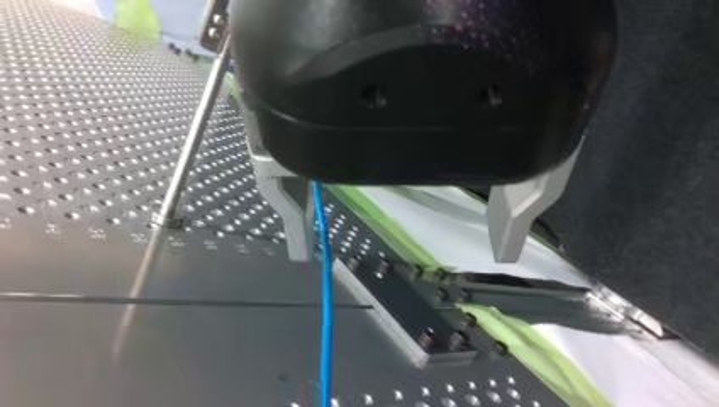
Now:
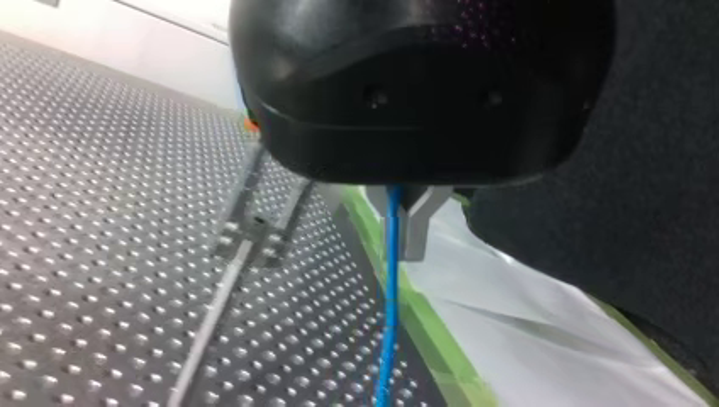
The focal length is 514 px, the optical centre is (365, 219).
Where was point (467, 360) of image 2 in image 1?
[377, 207]
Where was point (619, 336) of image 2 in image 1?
[484, 208]
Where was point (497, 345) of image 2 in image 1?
[397, 202]
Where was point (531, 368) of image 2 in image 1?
[425, 217]
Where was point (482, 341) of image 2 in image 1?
[385, 199]
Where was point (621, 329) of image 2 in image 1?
[484, 205]
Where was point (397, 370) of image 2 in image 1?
[326, 207]
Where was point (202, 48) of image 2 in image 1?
out of view
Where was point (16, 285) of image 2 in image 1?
out of view
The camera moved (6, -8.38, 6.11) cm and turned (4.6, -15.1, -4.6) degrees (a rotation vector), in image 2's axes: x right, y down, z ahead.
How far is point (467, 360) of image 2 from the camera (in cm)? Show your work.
Same point in image 1: (377, 207)
Lens distortion: small
With the camera's turn undone = (377, 207) rotated by (-4.6, 15.1, 4.6) degrees = (516, 256)
Parallax in y = 256 − 360 = -104 px
Pixels from centre = 256 − 219 = 37 px
Depth = (focal length × move down − pixels from centre × move ahead) ÷ parallax = (514 × (-8.38) − 37 × 6.11) ÷ (-104) = (-4307.32 − 226.07) ÷ (-104) = -4533.39 ÷ (-104) = 43.6 cm
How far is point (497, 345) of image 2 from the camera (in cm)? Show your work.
Same point in image 1: (397, 202)
Lens distortion: small
With the camera's turn undone = (397, 202) rotated by (-4.6, 15.1, 4.6) degrees = (538, 252)
Parallax in y = 252 − 345 = -93 px
Pixels from centre = 252 − 219 = 33 px
Depth = (focal length × move down − pixels from centre × move ahead) ÷ parallax = (514 × (-8.38) − 33 × 6.11) ÷ (-93) = (-4307.32 − 201.63) ÷ (-93) = -4508.95 ÷ (-93) = 48.5 cm
